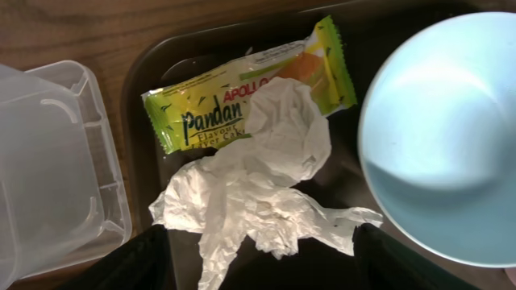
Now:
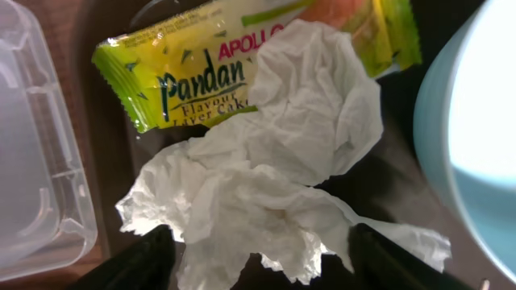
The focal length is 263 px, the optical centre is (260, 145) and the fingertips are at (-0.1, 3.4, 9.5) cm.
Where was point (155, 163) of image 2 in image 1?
[179, 175]
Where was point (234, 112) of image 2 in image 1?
[235, 138]
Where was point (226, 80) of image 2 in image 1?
[229, 116]
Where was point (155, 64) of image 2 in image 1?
[181, 106]
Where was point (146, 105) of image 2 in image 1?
[172, 134]
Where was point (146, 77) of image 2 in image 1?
[173, 115]
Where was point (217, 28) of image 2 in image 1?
[223, 82]
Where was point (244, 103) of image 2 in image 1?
[242, 132]
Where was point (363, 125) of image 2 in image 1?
[319, 145]
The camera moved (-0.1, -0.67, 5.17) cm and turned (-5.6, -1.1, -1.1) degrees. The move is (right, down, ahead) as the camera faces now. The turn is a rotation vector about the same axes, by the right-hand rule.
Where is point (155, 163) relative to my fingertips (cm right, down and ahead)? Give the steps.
In image 1: (179, 175)
Lens distortion: small
With the camera's turn undone = (179, 175) rotated by (5.6, 1.1, 1.1) degrees = (185, 148)
Parallax in x = 185 - 155 = 30 px
Pixels from centre = 185 - 260 = -75 px
Depth = (focal length * move right - pixels from centre * move ahead) / parallax = (263 * (-0.1) - (-75) * 5.17) / 30 = (-26.3 - (-387.75)) / 30 = 361.45 / 30 = 12.0 cm
Right of the camera = (x - centre x) * depth / focal length = (155 - 260) * 12.0 / 263 = -4.8 cm
Down from the camera = (y - centre y) * depth / focal length = (163 - 145) * 12.0 / 263 = 0.8 cm
From the fingertips = (right, down, depth) - fingertips = (-4.8, 0.8, 12.0) - (-0.1, 3.4, 9.5) = (-4.7, -2.6, 2.5) cm
Between the fingers? no
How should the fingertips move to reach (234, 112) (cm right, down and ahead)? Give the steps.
In image 1: (235, 138)
Lens distortion: small
With the camera's turn undone = (235, 138) rotated by (5.6, 1.1, 1.1) degrees = (240, 112)
Parallax in x = 240 - 234 = 6 px, too small to triangulate
Depth ~ 11.6 cm
Right of the camera = (x - centre x) * depth / focal length = (234 - 260) * 11.6 / 263 = -1.1 cm
Down from the camera = (y - centre y) * depth / focal length = (112 - 145) * 11.6 / 263 = -1.5 cm
From the fingertips = (right, down, depth) - fingertips = (-1.1, -1.5, 11.6) - (-0.1, 3.4, 9.5) = (-1.0, -4.9, 2.1) cm
Between the fingers? no
